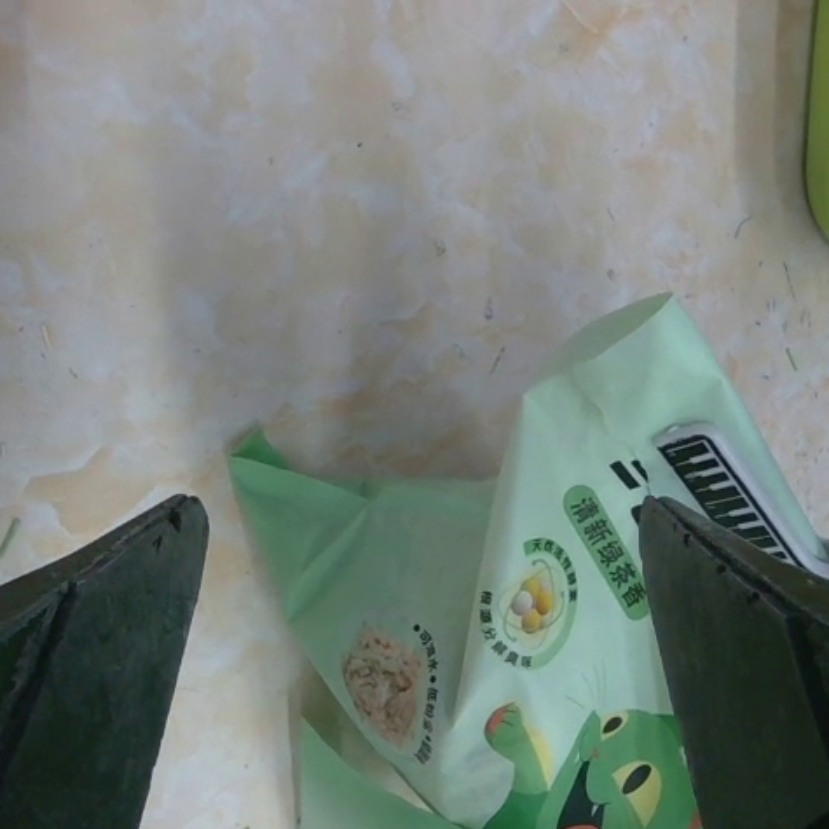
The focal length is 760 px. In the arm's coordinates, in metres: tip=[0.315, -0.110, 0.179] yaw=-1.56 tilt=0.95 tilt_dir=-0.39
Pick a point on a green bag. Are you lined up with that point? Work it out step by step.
Green bag: pixel (461, 583)
Where the gripper would land if lowered vertically: (219, 459)
Gap right in the picture ≈ 0.054 m
Gap up in the picture ≈ -0.035 m
Picture right, in the arm's axes = (cos(yaw), sin(yaw)) = (cos(-1.56), sin(-1.56)) = (0.011, -1.000)
Picture up, in the arm's axes = (-sin(yaw), cos(yaw)) = (1.000, 0.011)
Move = gap right × picture right + gap up × picture up = 0.054 × (0.011, -1.000) + (-0.035) × (1.000, 0.011) = (-0.034, -0.054) m
Target = tip + move = (0.315, -0.110) + (-0.034, -0.054) = (0.281, -0.164) m
Distance to move = √((-0.034)² + (-0.054)²) = 0.064 m
Lined up (within 0.02 m)? 0.064 ≥ 0.02, so no
